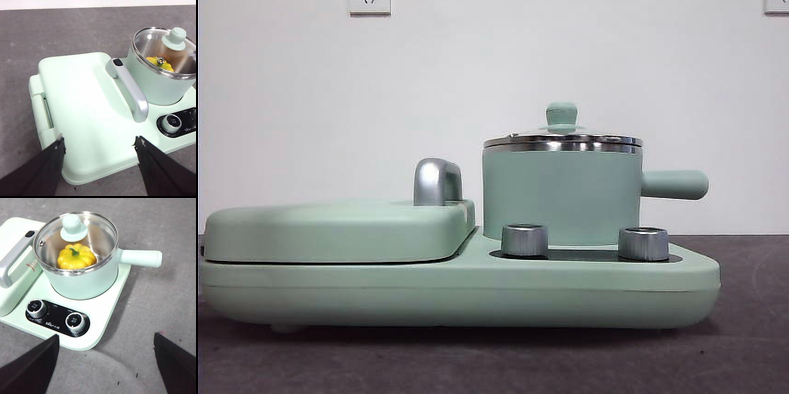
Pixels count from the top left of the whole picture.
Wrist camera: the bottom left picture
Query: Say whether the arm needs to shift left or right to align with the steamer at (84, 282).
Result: left
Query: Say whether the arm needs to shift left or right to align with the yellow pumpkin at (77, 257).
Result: left
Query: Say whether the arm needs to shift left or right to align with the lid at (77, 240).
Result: left
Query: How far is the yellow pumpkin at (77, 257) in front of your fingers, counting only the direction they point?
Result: 26.7 cm
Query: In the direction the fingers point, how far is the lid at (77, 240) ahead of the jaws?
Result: 22.6 cm
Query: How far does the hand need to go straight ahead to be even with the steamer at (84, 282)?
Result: 20.7 cm
